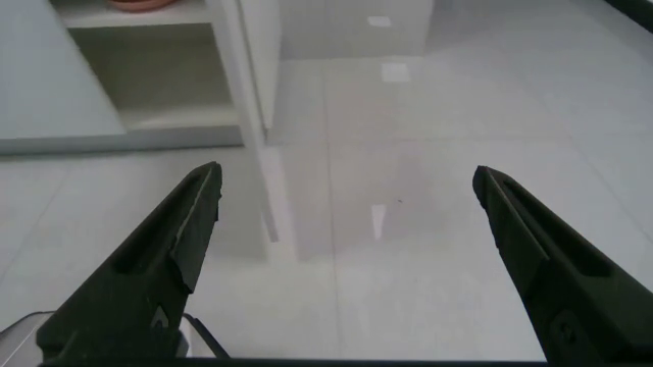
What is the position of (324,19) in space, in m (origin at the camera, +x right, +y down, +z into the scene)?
(-0.004, -0.616, 1.251)

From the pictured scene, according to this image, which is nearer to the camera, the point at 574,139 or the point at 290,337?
the point at 290,337

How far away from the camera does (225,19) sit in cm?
36.8

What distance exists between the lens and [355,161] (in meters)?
0.972

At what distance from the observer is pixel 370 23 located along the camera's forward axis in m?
1.278

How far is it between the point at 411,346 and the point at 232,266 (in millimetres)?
421

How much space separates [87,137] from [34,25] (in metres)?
0.370

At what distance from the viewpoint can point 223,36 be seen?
382mm

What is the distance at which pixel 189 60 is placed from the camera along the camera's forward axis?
1101 mm

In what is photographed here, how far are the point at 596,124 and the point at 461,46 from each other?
572mm

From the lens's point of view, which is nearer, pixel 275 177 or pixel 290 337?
pixel 290 337

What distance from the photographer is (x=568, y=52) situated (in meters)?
1.307

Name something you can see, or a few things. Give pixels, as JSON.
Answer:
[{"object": "open cabinet door", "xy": [266, 71]}]

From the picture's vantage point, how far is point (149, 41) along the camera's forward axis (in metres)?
1.192

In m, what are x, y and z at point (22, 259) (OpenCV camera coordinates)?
(-0.741, 0.185, 0.812)

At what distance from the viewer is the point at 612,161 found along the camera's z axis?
948 mm

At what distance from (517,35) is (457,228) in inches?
41.59
